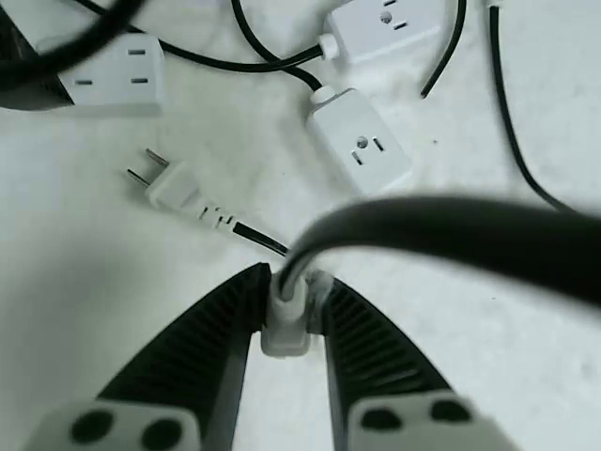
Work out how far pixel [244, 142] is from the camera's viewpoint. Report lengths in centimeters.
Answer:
20.0 cm.
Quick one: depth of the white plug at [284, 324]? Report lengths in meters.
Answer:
0.122 m.
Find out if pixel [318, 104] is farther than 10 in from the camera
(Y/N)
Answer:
N.
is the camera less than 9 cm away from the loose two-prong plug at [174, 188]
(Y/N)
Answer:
N.
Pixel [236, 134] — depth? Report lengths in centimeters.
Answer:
20.0 cm.
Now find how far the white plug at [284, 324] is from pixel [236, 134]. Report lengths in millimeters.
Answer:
109 mm.
